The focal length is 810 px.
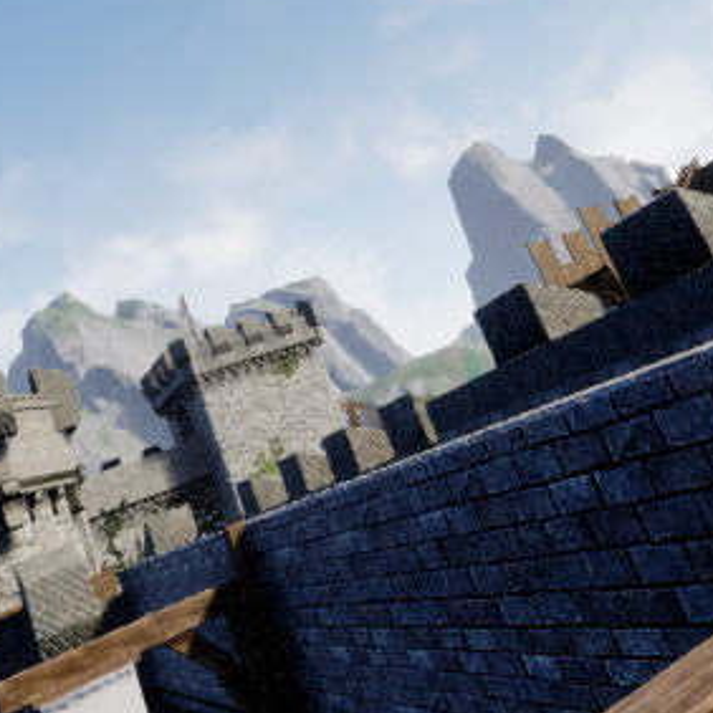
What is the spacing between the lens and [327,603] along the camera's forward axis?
9741 millimetres

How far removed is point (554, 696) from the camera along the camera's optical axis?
649cm

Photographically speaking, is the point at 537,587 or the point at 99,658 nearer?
the point at 537,587

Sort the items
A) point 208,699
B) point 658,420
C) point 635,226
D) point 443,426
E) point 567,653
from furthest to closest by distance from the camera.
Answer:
1. point 208,699
2. point 443,426
3. point 635,226
4. point 567,653
5. point 658,420

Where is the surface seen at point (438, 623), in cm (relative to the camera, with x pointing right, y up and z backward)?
(71, -227, -768)

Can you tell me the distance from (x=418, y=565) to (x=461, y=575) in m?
0.66

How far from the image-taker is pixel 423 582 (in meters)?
7.70

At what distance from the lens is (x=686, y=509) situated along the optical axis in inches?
191

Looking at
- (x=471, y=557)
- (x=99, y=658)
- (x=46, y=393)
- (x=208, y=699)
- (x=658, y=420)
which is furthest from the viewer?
(x=46, y=393)

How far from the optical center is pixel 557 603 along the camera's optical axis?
6.13 m

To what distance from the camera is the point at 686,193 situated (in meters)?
9.16

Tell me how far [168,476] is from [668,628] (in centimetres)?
5374

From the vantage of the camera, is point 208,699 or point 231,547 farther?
point 208,699

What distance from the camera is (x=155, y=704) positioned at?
19306mm

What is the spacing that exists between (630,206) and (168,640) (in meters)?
24.3

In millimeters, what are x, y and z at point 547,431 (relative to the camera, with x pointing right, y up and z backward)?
(1274, -451, -5654)

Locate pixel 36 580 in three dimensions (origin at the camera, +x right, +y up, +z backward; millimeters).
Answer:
(-6988, -4686, -18344)

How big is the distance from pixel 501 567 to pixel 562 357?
4572 millimetres

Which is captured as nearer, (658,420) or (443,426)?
(658,420)

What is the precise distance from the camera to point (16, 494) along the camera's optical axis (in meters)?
24.1

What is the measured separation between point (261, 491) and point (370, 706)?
581 inches

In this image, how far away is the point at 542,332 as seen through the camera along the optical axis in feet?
38.3

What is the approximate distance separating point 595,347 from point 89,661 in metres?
7.24
